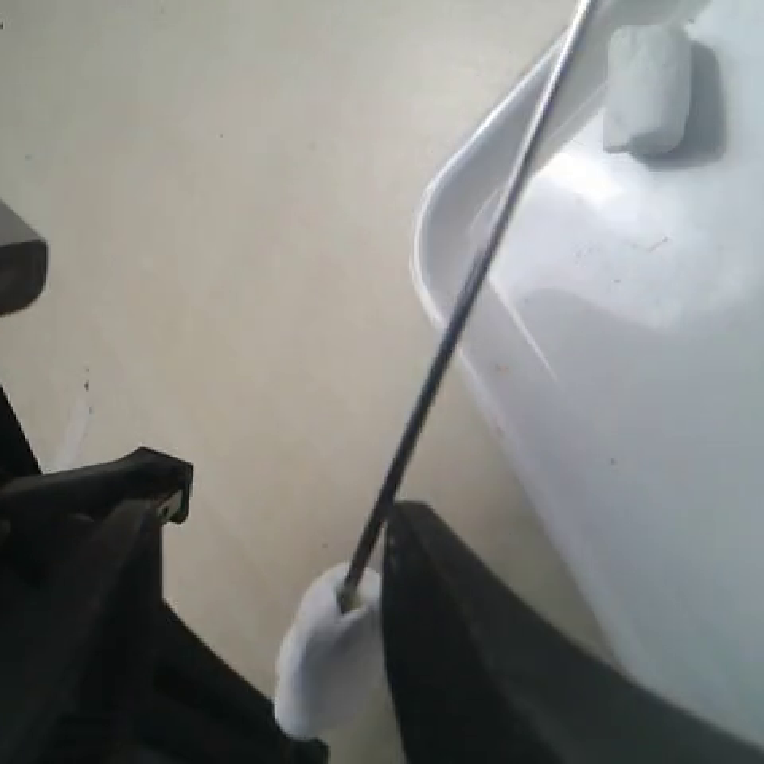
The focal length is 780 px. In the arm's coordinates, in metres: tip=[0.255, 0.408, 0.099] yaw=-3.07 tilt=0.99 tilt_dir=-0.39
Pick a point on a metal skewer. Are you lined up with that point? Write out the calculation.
Metal skewer: pixel (454, 327)
Where the gripper would land if lowered vertically: (645, 499)
Offset right in the picture ≈ -0.049 m
Offset up in the picture ≈ 0.042 m
Picture right, in the arm's axes = (cos(yaw), sin(yaw)) = (cos(-3.07), sin(-3.07)) = (-0.997, -0.072)
Picture up, in the arm's axes = (-sin(yaw), cos(yaw)) = (0.072, -0.997)
Move = offset right · picture right + offset up · picture up = -0.049 · (-0.997, -0.072) + 0.042 · (0.072, -0.997) = (0.052, -0.038) m
Goal = tip + move = (0.255, 0.408) + (0.052, -0.038) = (0.307, 0.370) m
Distance to move = √(0.052² + (-0.038)²) = 0.064 m
Lined up (within 0.02 m)? 0.064 ≥ 0.02, so no
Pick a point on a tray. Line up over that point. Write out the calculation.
Tray: pixel (662, 400)
Where the gripper would land if lowered vertically: (645, 499)
Offset right in the picture ≈ 0.004 m
Offset up in the picture ≈ 0.024 m
Picture right, in the arm's axes = (cos(yaw), sin(yaw)) = (cos(-3.07), sin(-3.07)) = (-0.997, -0.072)
Picture up, in the arm's axes = (-sin(yaw), cos(yaw)) = (0.072, -0.997)
Move = offset right · picture right + offset up · picture up = 0.004 · (-0.997, -0.072) + 0.024 · (0.072, -0.997) = (-0.002, -0.024) m
Goal = tip + move = (0.255, 0.408) + (-0.002, -0.024) = (0.253, 0.384) m
Distance to move = √((-0.002)² + (-0.024)²) = 0.024 m
Lined up before the move (within 0.02 m)? 0.024 ≥ 0.02, so no
